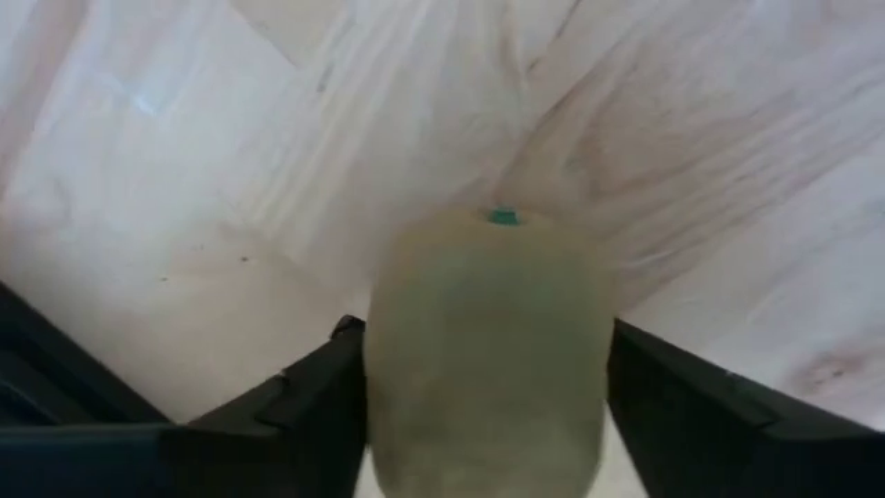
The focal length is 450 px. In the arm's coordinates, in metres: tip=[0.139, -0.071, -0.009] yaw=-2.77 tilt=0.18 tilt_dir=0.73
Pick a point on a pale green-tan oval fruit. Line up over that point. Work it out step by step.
Pale green-tan oval fruit: at (483, 345)
Spot straight below the gripper: (487, 331)
Gap right in the picture: about 0.001 m
Gap up in the picture: about 0.016 m (as if seen from straight overhead; perspective puts the point's pixel below the landing spot)
Picture right, in the arm's axes = (cos(yaw), sin(yaw)) = (cos(-2.77), sin(-2.77)) = (-0.932, -0.363)
Picture up, in the arm's axes = (-sin(yaw), cos(yaw)) = (0.363, -0.932)
Move = gap right * picture right + gap up * picture up = 0.001 * (-0.932, -0.363) + 0.016 * (0.363, -0.932) = (0.005, -0.015) m
New position = tip + move = (0.139, -0.071) + (0.005, -0.015) = (0.144, -0.086) m
Length of the move = sqrt(0.005^2 + (-0.015)^2) = 0.016 m
Already lined up (within 0.02 m)? 0.016 < 0.02, so yes
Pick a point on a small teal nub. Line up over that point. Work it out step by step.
Small teal nub: at (504, 216)
Spot straight below the gripper: (487, 331)
Gap right in the picture: about 0.002 m
Gap up in the picture: about 0.033 m
Picture right, in the arm's axes = (cos(yaw), sin(yaw)) = (cos(-2.77), sin(-2.77)) = (-0.932, -0.363)
Picture up, in the arm's axes = (-sin(yaw), cos(yaw)) = (0.363, -0.932)
Move = gap right * picture right + gap up * picture up = 0.002 * (-0.932, -0.363) + 0.033 * (0.363, -0.932) = (0.010, -0.031) m
New position = tip + move = (0.139, -0.071) + (0.010, -0.031) = (0.149, -0.102) m
Length of the move = sqrt(0.010^2 + (-0.031)^2) = 0.033 m
Already lined up (within 0.02 m)? 0.033 >= 0.02, so no
